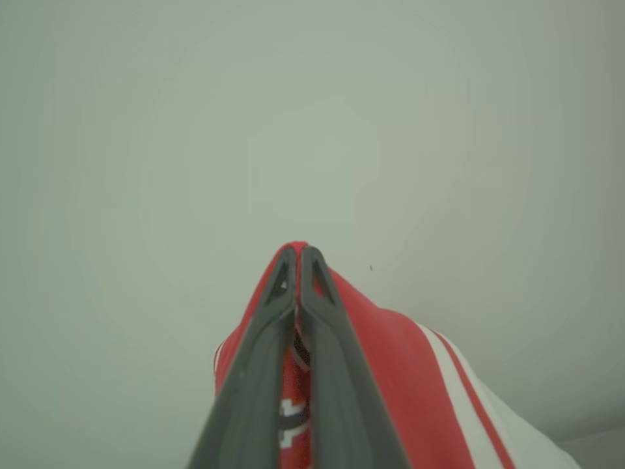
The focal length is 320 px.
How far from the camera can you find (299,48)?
0.411 metres

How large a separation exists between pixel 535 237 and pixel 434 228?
0.539 feet

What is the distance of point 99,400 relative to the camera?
46.2cm

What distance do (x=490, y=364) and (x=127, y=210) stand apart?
0.618 m

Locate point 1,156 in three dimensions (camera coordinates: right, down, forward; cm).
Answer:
(-41.0, -10.5, 38.0)

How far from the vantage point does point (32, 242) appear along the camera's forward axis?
0.419 metres

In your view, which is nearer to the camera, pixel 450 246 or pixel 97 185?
pixel 97 185

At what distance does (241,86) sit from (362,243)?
10.72 inches

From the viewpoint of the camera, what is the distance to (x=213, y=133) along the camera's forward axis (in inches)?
16.60

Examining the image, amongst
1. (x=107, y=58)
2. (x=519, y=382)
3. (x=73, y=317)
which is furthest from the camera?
(x=519, y=382)

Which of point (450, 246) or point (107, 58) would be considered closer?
point (107, 58)

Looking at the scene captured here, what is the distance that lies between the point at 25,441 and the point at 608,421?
1040mm

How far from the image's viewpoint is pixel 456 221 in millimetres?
478

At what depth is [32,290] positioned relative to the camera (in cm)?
42.9

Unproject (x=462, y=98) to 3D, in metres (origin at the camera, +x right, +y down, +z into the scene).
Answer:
(0.206, -0.187, 0.447)

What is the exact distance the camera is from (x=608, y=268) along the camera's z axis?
51.9 centimetres

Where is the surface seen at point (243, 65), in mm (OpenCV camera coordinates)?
(-90, -218, 407)

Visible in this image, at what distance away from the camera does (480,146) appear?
0.463 m

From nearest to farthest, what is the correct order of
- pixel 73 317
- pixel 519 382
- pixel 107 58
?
pixel 107 58 < pixel 73 317 < pixel 519 382

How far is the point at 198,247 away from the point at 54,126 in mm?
241

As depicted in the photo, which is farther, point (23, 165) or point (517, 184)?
point (517, 184)

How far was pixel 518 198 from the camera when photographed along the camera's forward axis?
48.3 cm

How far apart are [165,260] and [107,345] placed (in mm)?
166
